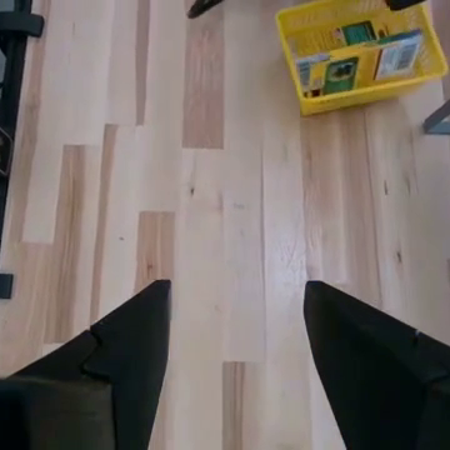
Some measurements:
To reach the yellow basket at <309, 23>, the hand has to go right.
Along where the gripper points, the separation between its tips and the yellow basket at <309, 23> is 41.3 centimetres.
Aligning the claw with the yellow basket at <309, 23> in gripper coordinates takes 11.1 centimetres right and 11.2 centimetres up.
